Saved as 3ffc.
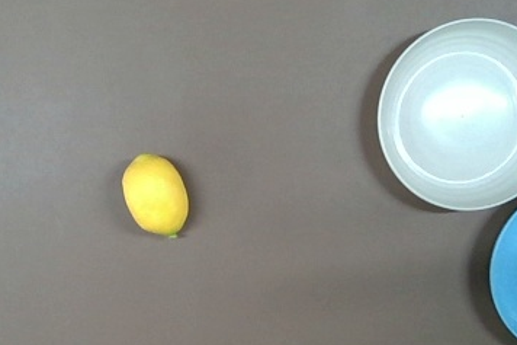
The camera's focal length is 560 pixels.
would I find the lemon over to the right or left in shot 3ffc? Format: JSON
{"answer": "left"}
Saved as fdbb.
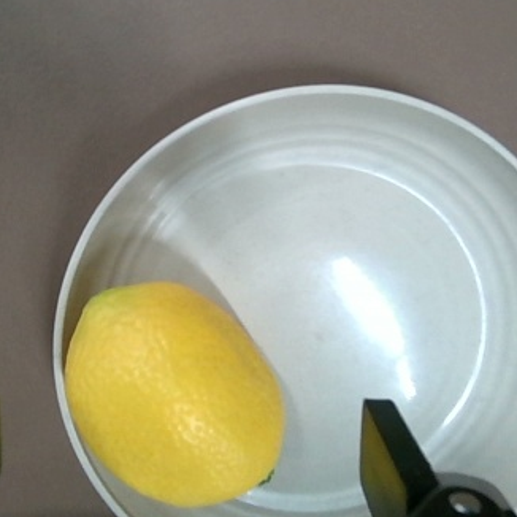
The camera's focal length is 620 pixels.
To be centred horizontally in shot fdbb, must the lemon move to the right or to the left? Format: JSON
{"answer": "right"}
